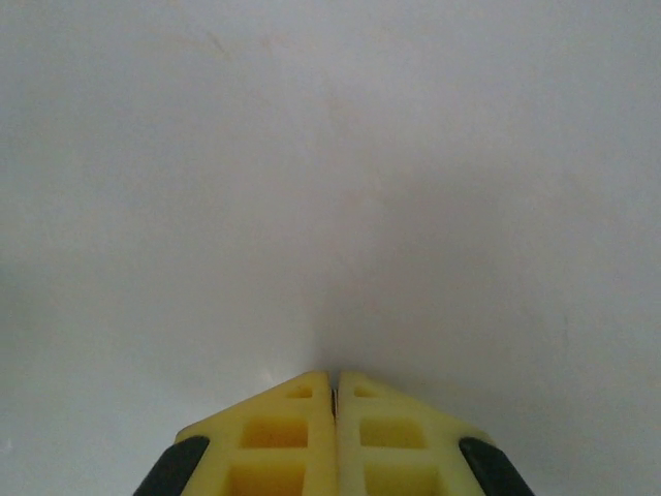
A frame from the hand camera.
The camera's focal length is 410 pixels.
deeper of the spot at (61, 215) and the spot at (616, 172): The spot at (61, 215).
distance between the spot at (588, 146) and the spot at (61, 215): 133 mm.
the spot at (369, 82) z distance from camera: 91 mm.
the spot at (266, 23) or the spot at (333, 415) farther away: The spot at (266, 23).
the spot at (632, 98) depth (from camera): 79 mm.
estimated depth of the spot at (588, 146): 81 mm.
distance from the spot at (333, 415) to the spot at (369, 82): 70 mm.
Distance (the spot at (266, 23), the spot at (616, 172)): 83 mm.
